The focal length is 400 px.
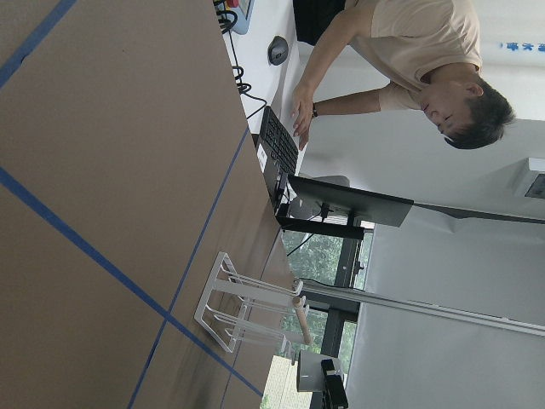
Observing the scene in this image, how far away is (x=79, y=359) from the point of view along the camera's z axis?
1.383 ft

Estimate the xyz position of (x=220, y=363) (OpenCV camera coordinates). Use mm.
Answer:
(-111, 329, 832)

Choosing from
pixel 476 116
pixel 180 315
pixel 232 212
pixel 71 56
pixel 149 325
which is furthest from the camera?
pixel 476 116

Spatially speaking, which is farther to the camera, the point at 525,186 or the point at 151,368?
the point at 525,186

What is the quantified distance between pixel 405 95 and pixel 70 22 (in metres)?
1.362

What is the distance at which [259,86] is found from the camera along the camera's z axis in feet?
3.640

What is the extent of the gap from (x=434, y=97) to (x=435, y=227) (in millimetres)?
1787

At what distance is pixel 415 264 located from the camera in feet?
8.976

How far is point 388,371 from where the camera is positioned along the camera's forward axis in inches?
93.88

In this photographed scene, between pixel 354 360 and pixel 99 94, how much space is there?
7.921ft

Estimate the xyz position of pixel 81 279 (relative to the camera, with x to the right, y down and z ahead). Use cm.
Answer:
(-19.7, 7.4, 40.7)

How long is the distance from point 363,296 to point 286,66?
2.674 feet

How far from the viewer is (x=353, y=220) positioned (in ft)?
3.996

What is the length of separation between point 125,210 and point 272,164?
0.686 m

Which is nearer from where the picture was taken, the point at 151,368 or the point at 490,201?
the point at 151,368

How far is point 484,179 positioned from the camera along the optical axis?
2.536m

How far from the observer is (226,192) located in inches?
28.96

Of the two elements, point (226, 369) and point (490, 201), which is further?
point (490, 201)

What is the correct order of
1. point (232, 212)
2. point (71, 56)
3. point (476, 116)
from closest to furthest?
point (71, 56) < point (232, 212) < point (476, 116)

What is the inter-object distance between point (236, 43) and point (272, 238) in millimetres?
498

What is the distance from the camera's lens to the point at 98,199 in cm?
41.5

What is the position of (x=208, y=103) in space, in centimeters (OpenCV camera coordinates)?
(-10.1, -16.0, 61.5)

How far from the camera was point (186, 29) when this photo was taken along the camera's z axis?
0.527 metres
